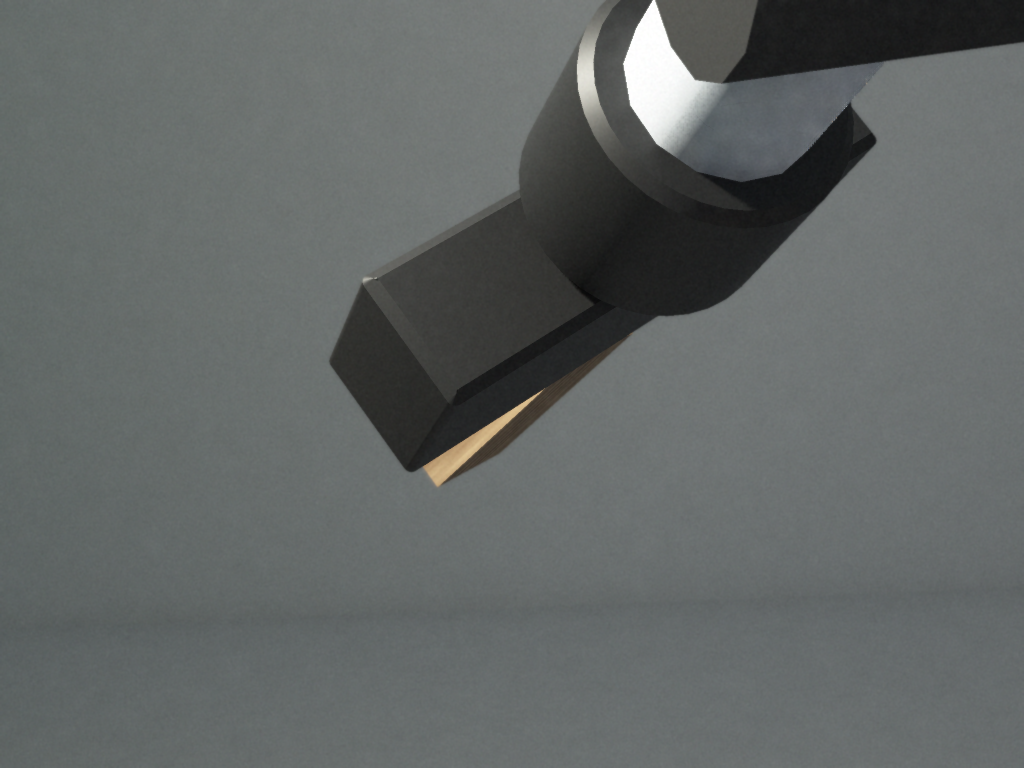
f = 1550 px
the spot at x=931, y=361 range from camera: 3059 millimetres
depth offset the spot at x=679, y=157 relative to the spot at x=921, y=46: 54 millimetres
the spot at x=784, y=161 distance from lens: 352 millimetres
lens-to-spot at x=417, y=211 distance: 3143 millimetres
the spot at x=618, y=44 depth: 359 millimetres
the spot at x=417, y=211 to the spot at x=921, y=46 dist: 2872 millimetres
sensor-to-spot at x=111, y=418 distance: 3378 millimetres
